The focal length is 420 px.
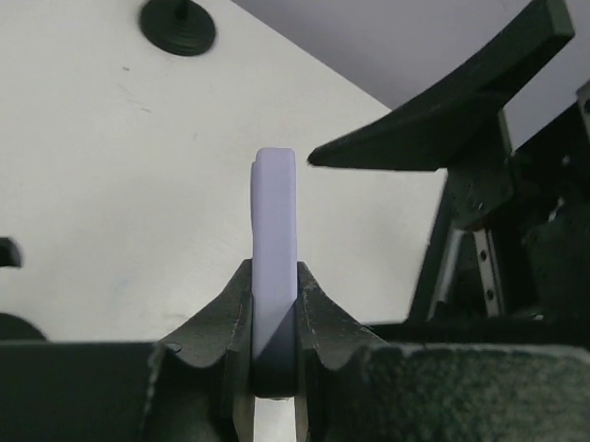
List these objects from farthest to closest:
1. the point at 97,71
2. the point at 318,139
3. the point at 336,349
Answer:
the point at 318,139 → the point at 97,71 → the point at 336,349

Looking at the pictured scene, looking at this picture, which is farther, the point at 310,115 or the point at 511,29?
the point at 310,115

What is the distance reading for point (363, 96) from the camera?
2.295ft

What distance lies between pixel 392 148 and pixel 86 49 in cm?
47.9

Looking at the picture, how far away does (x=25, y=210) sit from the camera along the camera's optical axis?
39.9cm

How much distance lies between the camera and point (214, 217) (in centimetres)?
48.1

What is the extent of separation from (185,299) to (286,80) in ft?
1.256

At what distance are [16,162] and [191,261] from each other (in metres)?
0.209

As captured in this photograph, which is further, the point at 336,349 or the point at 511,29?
the point at 511,29

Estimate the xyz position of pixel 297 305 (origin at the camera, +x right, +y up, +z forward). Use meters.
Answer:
(0.001, -0.021, 0.103)

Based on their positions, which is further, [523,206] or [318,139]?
[318,139]

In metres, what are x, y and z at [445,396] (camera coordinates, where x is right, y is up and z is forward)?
(0.012, -0.013, 0.032)

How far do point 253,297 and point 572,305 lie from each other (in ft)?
0.391

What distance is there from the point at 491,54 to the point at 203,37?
51.4 cm

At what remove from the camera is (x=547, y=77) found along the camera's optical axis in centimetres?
63.6

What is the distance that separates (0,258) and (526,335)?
22.8 cm

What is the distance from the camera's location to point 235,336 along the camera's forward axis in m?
0.082

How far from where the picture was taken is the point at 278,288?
0.364 ft

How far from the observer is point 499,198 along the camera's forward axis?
0.638 ft

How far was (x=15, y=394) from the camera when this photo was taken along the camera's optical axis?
31 millimetres

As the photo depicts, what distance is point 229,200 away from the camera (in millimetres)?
499

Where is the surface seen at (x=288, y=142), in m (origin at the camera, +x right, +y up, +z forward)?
(-0.010, 0.110, 0.583)

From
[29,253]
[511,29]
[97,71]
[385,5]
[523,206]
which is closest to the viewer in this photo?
[511,29]
